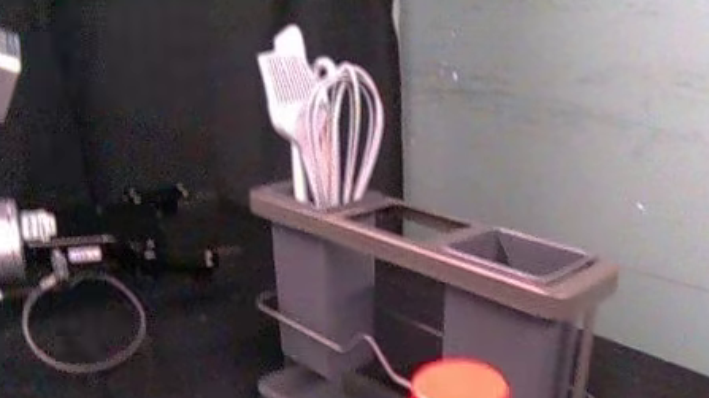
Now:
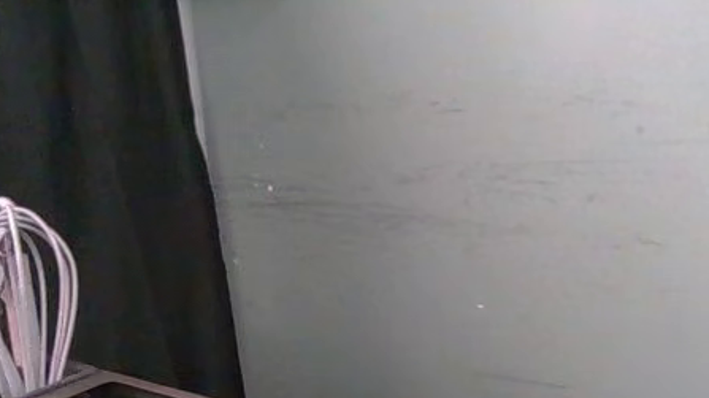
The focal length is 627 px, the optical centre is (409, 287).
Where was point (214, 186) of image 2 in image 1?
[402, 70]
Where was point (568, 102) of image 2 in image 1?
out of view
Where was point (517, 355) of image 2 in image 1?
[669, 256]
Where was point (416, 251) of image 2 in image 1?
[587, 148]
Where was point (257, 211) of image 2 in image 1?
[439, 97]
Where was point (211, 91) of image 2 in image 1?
out of view
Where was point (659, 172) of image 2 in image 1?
out of view
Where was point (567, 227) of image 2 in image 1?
out of view
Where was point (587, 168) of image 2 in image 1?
out of view
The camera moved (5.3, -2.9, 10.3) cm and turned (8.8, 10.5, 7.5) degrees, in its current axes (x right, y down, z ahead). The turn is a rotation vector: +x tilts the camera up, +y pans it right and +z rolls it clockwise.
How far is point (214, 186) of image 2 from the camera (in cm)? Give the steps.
In image 1: (402, 70)
Lens distortion: small
Without the rotation = (402, 70) rotated by (-8.8, -10.5, -7.5) degrees = (266, 180)
Parallax in x = 266 - 214 = 52 px
Pixels from centre = 266 - 409 = -143 px
Depth = (focal length * move right - pixels from centre * move ahead) / parallax = (627 * 5.3 - (-143) * 10.3) / 52 = (3323.1 - (-1472.9)) / 52 = 4796 / 52 = 92.2 cm
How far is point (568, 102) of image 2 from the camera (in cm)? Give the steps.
In image 1: out of view, so can't triangulate
Estimated depth ≈ 64.9 cm
